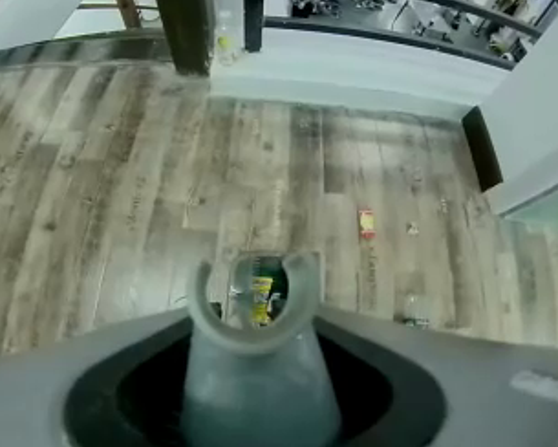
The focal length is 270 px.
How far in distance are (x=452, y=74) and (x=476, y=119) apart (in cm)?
22.8

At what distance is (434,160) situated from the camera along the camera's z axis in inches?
38.84

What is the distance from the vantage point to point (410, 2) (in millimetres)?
4708

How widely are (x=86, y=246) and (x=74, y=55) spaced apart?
3.196 feet

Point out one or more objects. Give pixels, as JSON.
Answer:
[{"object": "grey dustpan handle", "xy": [257, 414]}]

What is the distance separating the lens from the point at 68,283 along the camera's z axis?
0.711 metres

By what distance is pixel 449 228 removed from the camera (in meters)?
0.914

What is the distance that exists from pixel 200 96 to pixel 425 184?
897mm

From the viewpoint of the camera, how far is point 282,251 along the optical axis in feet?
2.713

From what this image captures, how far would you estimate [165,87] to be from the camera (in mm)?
941

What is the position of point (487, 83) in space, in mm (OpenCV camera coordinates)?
(972, -583, 1022)

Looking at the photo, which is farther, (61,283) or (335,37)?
(335,37)

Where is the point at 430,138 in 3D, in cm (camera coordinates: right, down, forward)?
(61.1, -31.6, 101.4)

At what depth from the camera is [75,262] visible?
0.731 meters

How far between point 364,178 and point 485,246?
51.6 cm

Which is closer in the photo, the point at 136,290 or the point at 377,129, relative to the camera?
the point at 136,290

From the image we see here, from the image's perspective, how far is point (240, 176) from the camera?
875 mm

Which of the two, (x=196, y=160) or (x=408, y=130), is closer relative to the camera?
(x=196, y=160)
